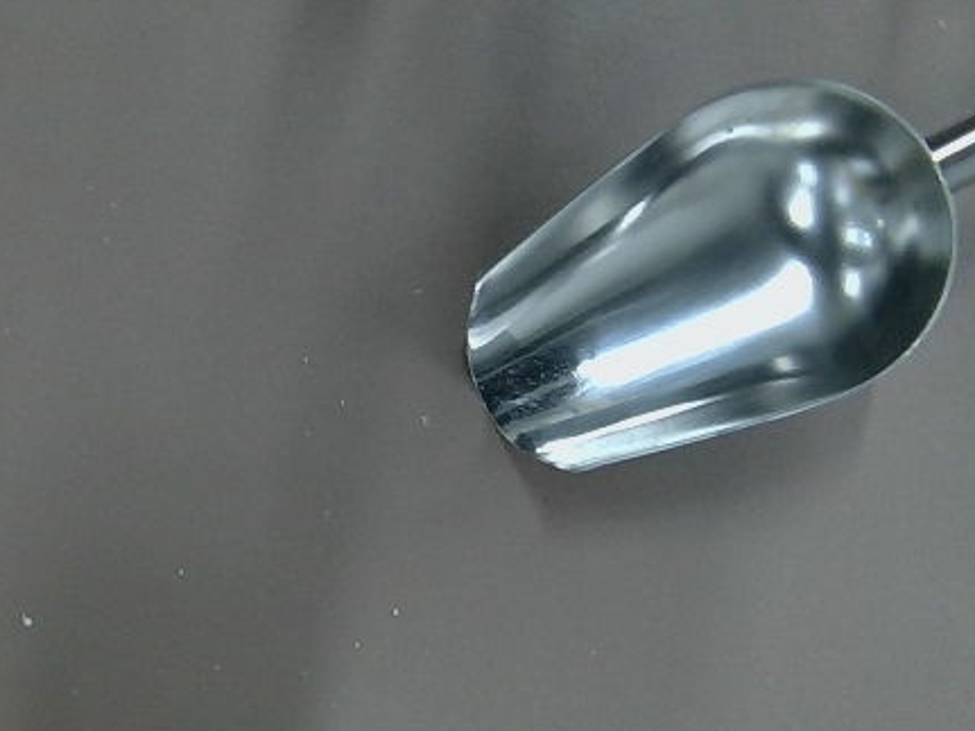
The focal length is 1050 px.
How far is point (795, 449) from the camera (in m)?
0.34
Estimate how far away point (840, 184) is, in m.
0.32
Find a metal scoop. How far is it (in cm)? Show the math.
Pixel: (758, 261)
Edges: (774, 86), (865, 384)
Size in the image = √((865 - 774)² + (384 - 86)²) = 312 px
True size ≈ 9.3 cm
Distance = focal length × true size / size in the image = 1050 × 9.3 / 312 = 31.3 cm
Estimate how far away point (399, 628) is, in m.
0.34
